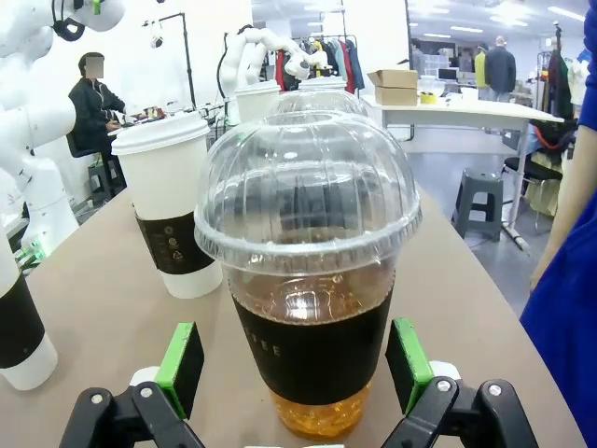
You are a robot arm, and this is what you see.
the point at 148,47 distance to camera: 217 centimetres
3D dist the point at 148,47 to the point at 192,22: 39 centimetres
depth of the point at 192,22: 217 centimetres
viewer distance to the point at 377,195: 11 centimetres
how much farther the point at 490,150 is than the point at 93,126: 170 centimetres
